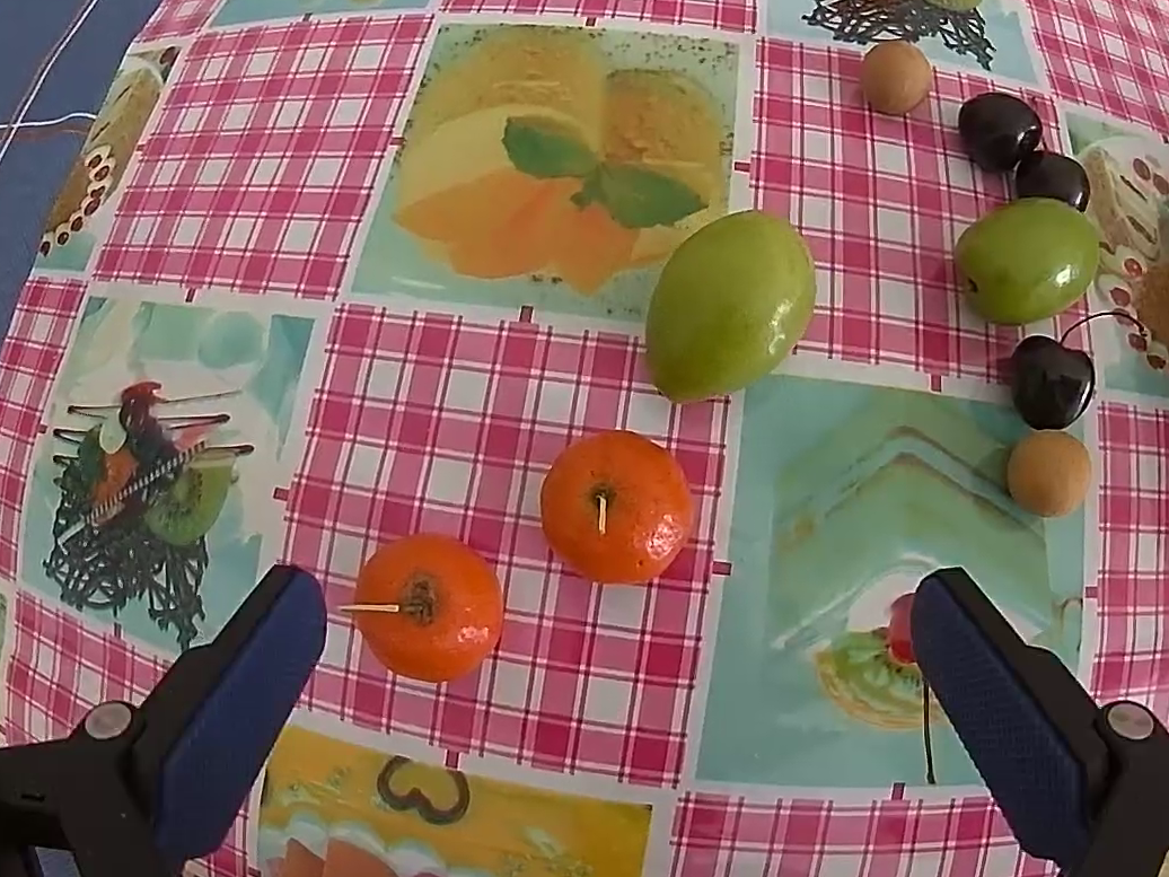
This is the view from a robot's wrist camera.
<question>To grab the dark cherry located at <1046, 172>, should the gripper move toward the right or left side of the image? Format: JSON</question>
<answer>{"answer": "right"}</answer>
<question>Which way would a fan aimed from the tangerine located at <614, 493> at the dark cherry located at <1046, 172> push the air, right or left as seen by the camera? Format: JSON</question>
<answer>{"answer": "right"}</answer>
